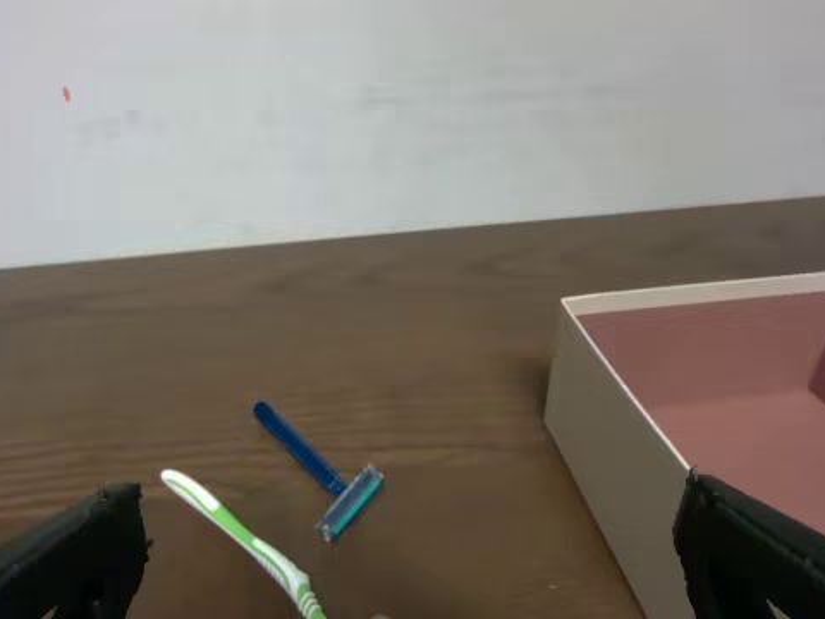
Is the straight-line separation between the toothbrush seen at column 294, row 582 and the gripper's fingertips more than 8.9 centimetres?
yes
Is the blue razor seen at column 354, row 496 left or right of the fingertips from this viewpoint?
left
